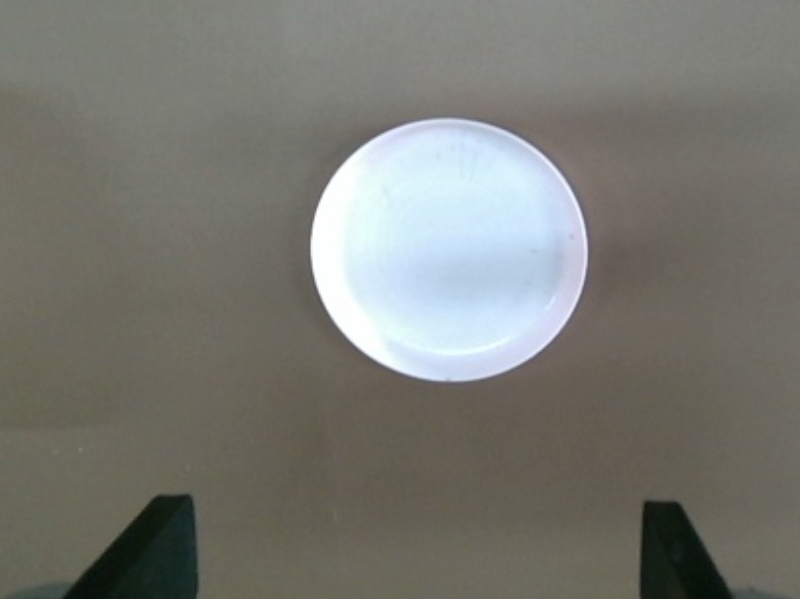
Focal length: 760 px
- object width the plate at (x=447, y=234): 18.5 centimeters
